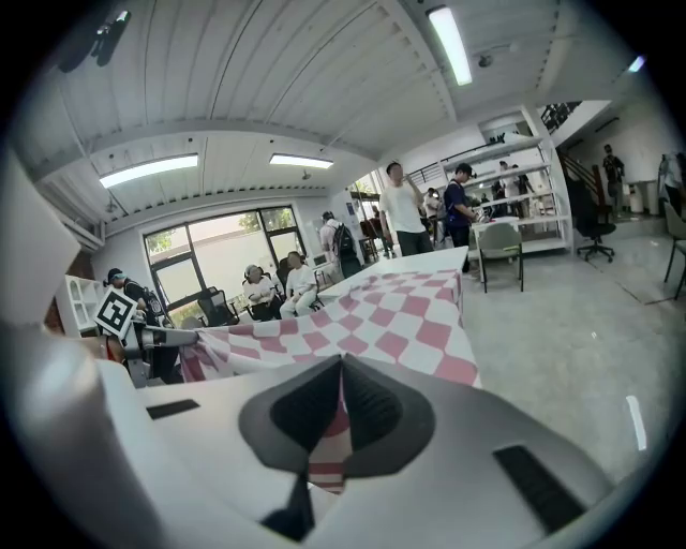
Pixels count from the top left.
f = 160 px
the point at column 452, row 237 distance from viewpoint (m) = 2.08
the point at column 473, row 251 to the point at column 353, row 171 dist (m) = 3.51
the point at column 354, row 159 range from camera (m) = 3.20
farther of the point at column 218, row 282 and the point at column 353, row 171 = point at column 353, row 171
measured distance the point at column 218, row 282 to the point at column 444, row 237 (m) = 4.25
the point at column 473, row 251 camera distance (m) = 2.81
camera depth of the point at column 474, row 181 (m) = 2.02
